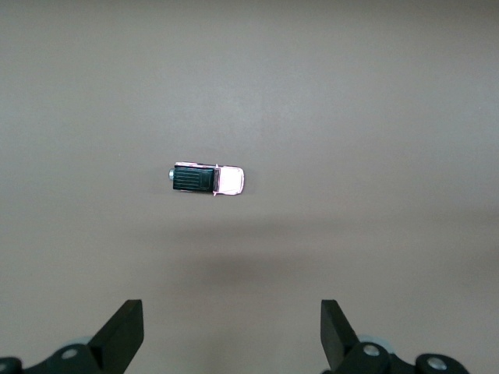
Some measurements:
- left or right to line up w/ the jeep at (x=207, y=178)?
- Left!
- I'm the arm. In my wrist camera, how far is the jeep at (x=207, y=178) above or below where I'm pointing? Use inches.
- That's 2.0 inches up, gripper frame.
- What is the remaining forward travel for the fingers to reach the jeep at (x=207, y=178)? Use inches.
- 14.7 inches or so.
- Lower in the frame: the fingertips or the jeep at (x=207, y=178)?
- The fingertips are lower in the frame.
